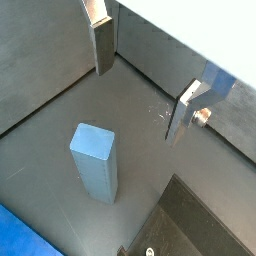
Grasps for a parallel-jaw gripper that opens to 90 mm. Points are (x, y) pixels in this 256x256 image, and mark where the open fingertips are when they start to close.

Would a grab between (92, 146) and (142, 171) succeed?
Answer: No

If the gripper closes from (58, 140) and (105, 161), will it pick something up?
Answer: No

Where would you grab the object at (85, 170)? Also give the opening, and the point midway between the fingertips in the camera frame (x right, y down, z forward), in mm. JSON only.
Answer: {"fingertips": [[97, 123], [98, 209]], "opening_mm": 82, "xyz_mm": [-31, 27, 180]}

